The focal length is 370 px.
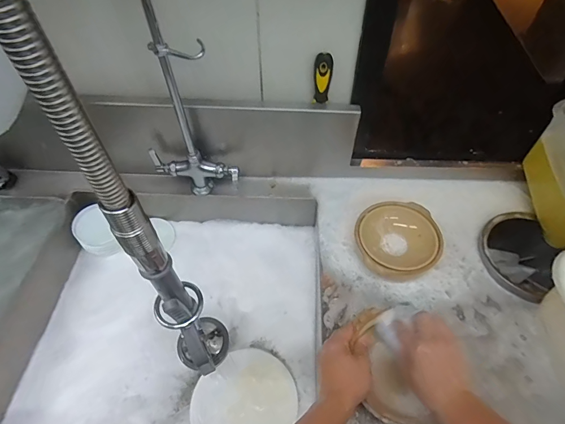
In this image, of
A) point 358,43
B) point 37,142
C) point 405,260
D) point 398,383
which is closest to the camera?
point 398,383

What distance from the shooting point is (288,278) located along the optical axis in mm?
799

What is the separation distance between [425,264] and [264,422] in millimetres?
396

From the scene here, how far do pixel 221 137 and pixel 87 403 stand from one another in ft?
1.858

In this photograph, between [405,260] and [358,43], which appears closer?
[358,43]

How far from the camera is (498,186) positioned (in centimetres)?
80.0

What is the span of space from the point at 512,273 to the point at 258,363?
1.931 feet

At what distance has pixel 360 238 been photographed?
2.255 feet

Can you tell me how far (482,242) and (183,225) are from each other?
0.658 metres

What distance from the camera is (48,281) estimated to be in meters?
0.740

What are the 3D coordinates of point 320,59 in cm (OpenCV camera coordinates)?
(6.7, -26.8, 64.2)

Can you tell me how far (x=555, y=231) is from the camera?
676mm

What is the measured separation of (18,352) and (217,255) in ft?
1.308

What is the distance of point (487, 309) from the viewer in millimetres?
652

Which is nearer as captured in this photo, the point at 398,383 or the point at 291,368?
the point at 398,383

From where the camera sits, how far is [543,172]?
2.321 feet

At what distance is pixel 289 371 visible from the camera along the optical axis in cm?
69.5

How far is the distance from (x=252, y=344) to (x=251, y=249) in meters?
0.212

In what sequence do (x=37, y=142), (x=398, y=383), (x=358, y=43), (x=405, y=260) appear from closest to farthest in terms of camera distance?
1. (x=398, y=383)
2. (x=358, y=43)
3. (x=405, y=260)
4. (x=37, y=142)

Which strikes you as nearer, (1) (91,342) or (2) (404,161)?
(1) (91,342)

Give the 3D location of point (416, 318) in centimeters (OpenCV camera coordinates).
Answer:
(20.5, 16.3, 55.5)

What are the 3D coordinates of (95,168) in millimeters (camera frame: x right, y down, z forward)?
(-109, -26, 215)

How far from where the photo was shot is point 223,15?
1.974 feet
